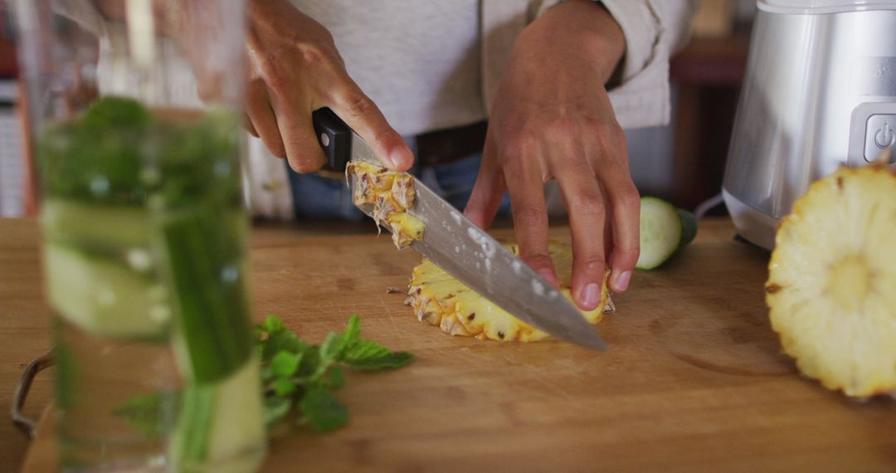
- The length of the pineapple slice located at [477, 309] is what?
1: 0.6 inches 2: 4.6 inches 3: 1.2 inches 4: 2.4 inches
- 2: 4.6 inches
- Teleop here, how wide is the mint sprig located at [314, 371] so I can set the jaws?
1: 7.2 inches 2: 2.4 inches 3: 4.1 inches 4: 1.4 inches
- 2: 2.4 inches
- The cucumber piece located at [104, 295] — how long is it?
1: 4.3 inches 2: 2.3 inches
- 2: 2.3 inches
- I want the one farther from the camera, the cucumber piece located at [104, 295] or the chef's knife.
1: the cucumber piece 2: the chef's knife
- 2: the chef's knife
